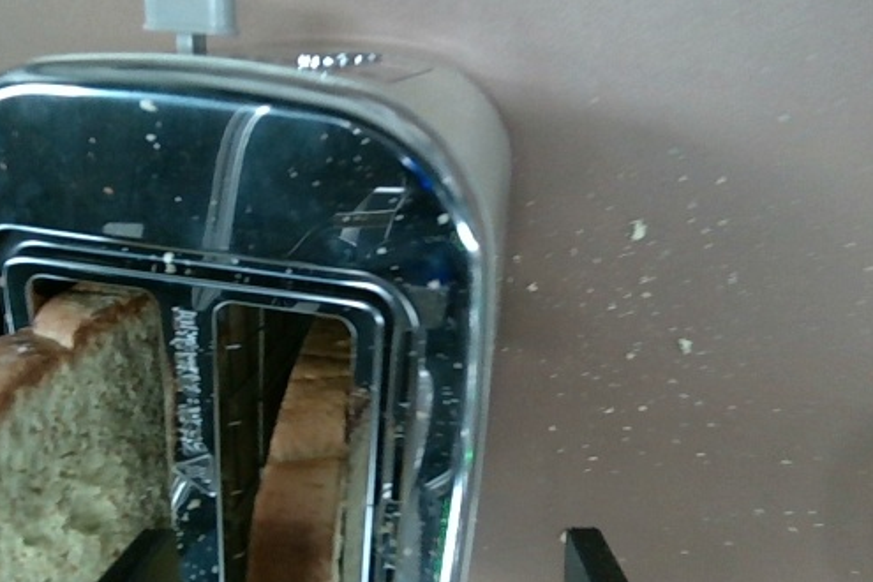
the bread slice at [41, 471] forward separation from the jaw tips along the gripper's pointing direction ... 0.2 inches
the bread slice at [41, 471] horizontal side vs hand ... left
